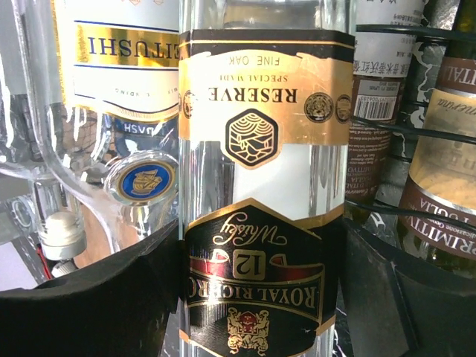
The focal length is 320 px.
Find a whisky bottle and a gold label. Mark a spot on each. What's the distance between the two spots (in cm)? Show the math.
Whisky bottle: at (266, 50), depth ~ 10.4 cm
Gold label: at (266, 78), depth ~ 10.6 cm
Difference across the image ~ 0.9 cm
Depth difference = 10.6 - 10.4 = 0.2 cm
Distance = sqrt(difference across the image**2 + depth difference**2) = sqrt(0.9**2 + 0.2**2) = 0.9 cm
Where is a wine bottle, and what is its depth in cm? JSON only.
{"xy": [382, 48], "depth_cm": 17.6}
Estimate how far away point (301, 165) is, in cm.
11.0
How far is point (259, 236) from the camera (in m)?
0.113
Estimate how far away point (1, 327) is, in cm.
4.8
